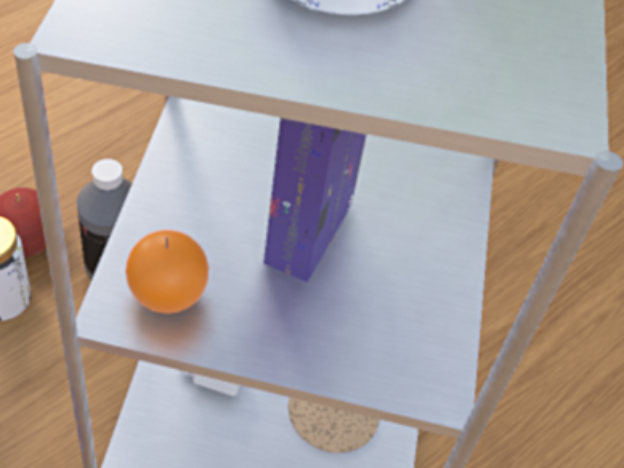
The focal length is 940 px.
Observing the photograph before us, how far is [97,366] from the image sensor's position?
0.96 metres

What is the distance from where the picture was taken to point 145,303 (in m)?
0.66

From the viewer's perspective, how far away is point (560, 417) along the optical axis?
996mm

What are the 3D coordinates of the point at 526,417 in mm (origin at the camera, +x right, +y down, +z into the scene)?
(212, 183, 991)

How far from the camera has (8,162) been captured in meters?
1.13

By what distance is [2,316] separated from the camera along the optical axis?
97.3 cm

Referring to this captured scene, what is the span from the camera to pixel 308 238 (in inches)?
26.78

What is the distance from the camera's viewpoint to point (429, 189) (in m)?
0.79

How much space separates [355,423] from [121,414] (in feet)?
0.75

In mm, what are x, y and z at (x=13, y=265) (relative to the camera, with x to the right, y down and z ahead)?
(-301, 33, 926)

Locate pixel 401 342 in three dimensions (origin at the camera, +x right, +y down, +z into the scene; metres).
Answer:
(0.063, 0.077, 0.696)

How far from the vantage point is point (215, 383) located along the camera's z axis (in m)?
0.94

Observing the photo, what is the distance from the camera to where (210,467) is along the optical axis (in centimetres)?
89.9
